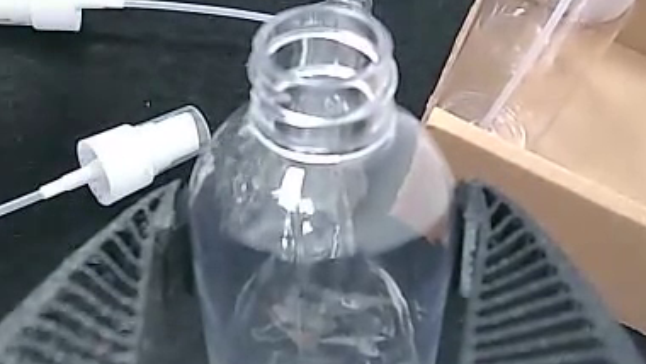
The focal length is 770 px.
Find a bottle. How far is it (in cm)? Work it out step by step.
Location: (322, 186)
Endpoints: (193, 240), (450, 234)
Size in the image = √((450 - 193)² + (240 - 234)²) = 257 px
Actual size ≈ 3.7 cm
Depth = focal length × actual size / size in the image = 770 × 3.7 / 257 = 11.1 cm
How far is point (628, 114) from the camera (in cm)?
34.7
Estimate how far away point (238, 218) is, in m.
0.108
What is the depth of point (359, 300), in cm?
10.9
